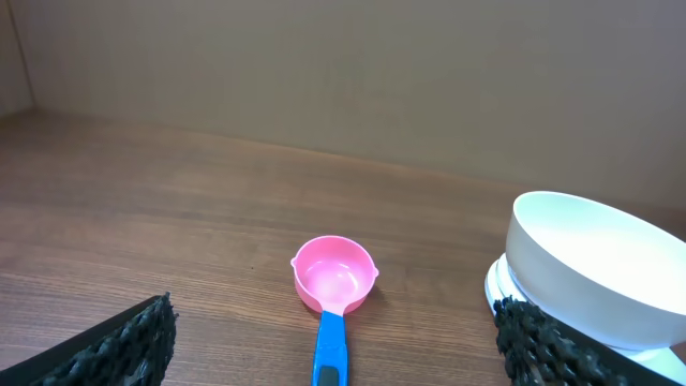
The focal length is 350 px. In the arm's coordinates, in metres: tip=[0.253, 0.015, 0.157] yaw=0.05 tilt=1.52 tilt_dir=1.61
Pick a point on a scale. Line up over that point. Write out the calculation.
Scale: pixel (658, 359)
Spot straight below the gripper: below the picture
Gap right in the picture ≈ 0.298 m
Gap up in the picture ≈ 0.123 m
Picture right, in the arm's axes = (cos(yaw), sin(yaw)) = (cos(0.05), sin(0.05)) = (0.999, 0.050)
Picture up, in the arm's axes = (-sin(yaw), cos(yaw)) = (-0.050, 0.999)
Move = gap right * picture right + gap up * picture up = 0.298 * (0.999, 0.050) + 0.123 * (-0.050, 0.999) = (0.292, 0.138) m
Goal = tip + move = (0.253, 0.015) + (0.292, 0.138) = (0.545, 0.153) m
Length of the move = sqrt(0.292^2 + 0.138^2) = 0.323 m
Lined up already (within 0.02 m)? 0.323 >= 0.02, so no
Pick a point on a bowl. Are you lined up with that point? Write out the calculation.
Bowl: pixel (598, 263)
Spot straight below the gripper: below the picture
Gap right in the picture ≈ 0.292 m
Gap up in the picture ≈ 0.217 m
Picture right, in the arm's axes = (cos(yaw), sin(yaw)) = (cos(0.05), sin(0.05)) = (0.999, 0.050)
Picture up, in the arm's axes = (-sin(yaw), cos(yaw)) = (-0.050, 0.999)
Move = gap right * picture right + gap up * picture up = 0.292 * (0.999, 0.050) + 0.217 * (-0.050, 0.999) = (0.281, 0.231) m
Goal = tip + move = (0.253, 0.015) + (0.281, 0.231) = (0.534, 0.246) m
Length of the move = sqrt(0.281^2 + 0.231^2) = 0.364 m
Lined up (within 0.02 m)? 0.364 >= 0.02, so no
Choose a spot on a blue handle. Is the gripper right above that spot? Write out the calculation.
Blue handle: pixel (329, 366)
Spot straight below the gripper: below the picture
Gap right in the picture ≈ 0.014 m
Gap up in the picture ≈ 0.089 m
Picture right, in the arm's axes = (cos(yaw), sin(yaw)) = (cos(0.05), sin(0.05)) = (0.999, 0.050)
Picture up, in the arm's axes = (-sin(yaw), cos(yaw)) = (-0.050, 0.999)
Move = gap right * picture right + gap up * picture up = 0.014 * (0.999, 0.050) + 0.089 * (-0.050, 0.999) = (0.010, 0.090) m
Goal = tip + move = (0.253, 0.015) + (0.010, 0.090) = (0.263, 0.105) m
Length of the move = sqrt(0.010^2 + 0.090^2) = 0.091 m
Lined up (within 0.02 m)? 0.091 >= 0.02, so no
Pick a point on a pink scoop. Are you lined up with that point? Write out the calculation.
Pink scoop: pixel (334, 269)
Spot straight below the gripper: below the picture
Gap right in the picture ≈ 0.016 m
Gap up in the picture ≈ 0.198 m
Picture right, in the arm's axes = (cos(yaw), sin(yaw)) = (cos(0.05), sin(0.05)) = (0.999, 0.050)
Picture up, in the arm's axes = (-sin(yaw), cos(yaw)) = (-0.050, 0.999)
Move = gap right * picture right + gap up * picture up = 0.016 * (0.999, 0.050) + 0.198 * (-0.050, 0.999) = (0.006, 0.199) m
Goal = tip + move = (0.253, 0.015) + (0.006, 0.199) = (0.259, 0.214) m
Length of the move = sqrt(0.006^2 + 0.199^2) = 0.199 m
Lined up (within 0.02 m)? 0.199 >= 0.02, so no
